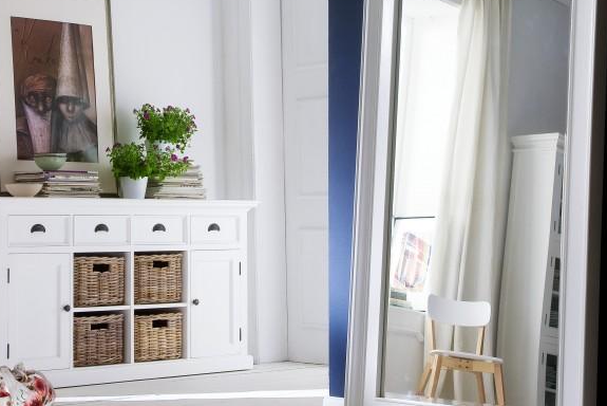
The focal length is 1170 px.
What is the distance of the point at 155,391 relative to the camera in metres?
5.15

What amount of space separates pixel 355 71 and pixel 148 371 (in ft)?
6.53

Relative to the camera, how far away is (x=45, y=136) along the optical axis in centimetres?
561

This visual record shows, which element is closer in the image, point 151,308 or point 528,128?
point 528,128

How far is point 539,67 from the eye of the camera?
12.1 ft

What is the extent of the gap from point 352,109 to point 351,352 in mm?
912

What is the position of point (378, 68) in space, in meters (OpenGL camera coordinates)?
(0.26, 0.47, -4.12)

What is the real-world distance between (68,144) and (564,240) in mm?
2882

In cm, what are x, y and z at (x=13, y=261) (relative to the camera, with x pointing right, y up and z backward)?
(-126, -26, -505)

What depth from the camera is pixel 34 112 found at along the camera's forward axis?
18.3 feet

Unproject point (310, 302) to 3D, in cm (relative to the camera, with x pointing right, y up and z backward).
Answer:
(4, -53, -631)

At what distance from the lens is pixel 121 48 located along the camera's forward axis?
606 cm

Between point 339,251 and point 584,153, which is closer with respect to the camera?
point 584,153

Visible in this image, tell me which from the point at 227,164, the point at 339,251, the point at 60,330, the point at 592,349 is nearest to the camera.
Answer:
the point at 592,349

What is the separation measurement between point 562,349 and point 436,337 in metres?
0.44

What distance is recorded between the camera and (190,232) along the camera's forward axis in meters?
5.77

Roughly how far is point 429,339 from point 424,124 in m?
0.71

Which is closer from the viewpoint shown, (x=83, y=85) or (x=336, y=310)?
(x=336, y=310)

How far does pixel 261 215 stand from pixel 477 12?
2707 millimetres

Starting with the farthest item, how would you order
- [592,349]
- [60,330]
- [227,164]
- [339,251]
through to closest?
1. [227,164]
2. [60,330]
3. [339,251]
4. [592,349]

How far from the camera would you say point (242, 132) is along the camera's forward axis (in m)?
6.36

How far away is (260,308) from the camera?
6.28 m

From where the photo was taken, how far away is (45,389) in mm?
4576
